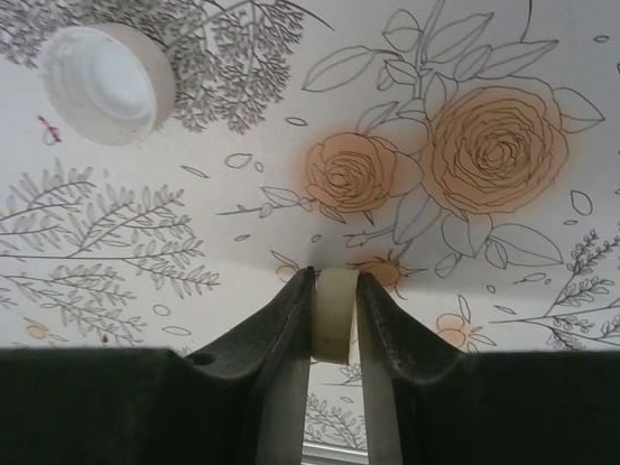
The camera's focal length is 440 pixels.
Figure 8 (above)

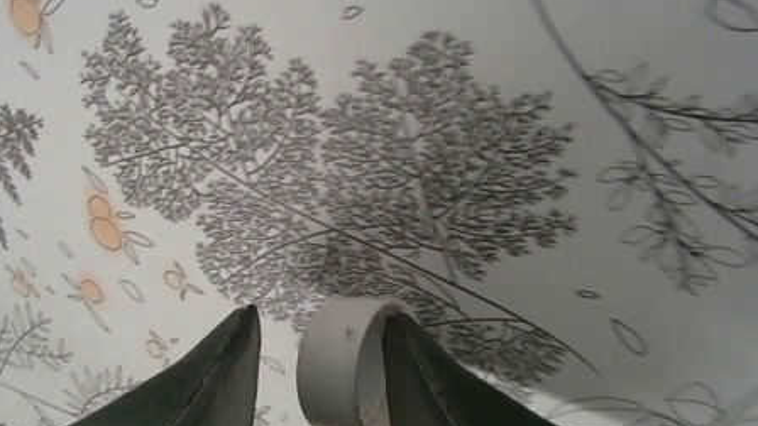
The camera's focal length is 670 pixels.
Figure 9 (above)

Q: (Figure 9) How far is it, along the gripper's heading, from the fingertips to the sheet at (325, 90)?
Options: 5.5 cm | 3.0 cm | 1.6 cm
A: 3.0 cm
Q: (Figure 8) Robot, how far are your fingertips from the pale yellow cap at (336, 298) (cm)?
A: 1.2 cm
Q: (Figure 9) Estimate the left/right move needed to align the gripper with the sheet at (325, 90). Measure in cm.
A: right: 0.1 cm
